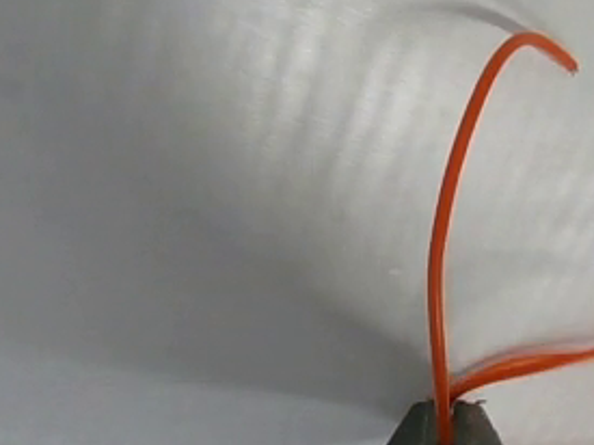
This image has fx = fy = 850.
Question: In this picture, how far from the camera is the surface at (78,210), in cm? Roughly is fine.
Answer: That's 12 centimetres.

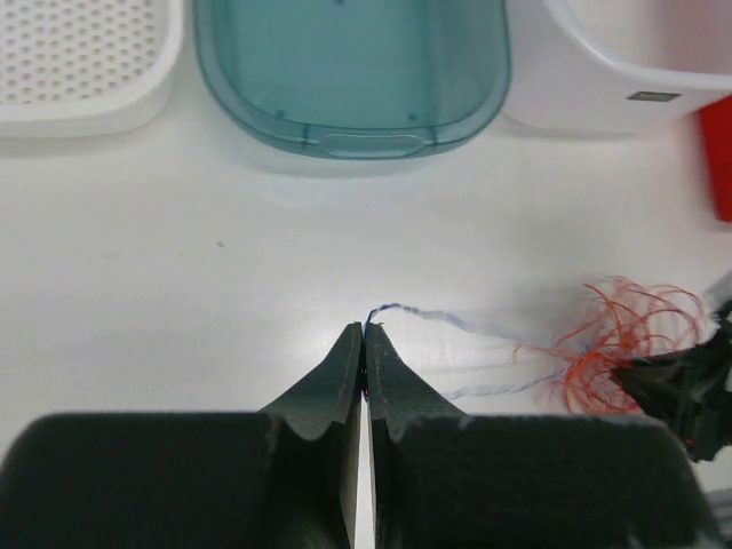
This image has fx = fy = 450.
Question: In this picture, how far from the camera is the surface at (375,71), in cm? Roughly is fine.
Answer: That's 44 centimetres.

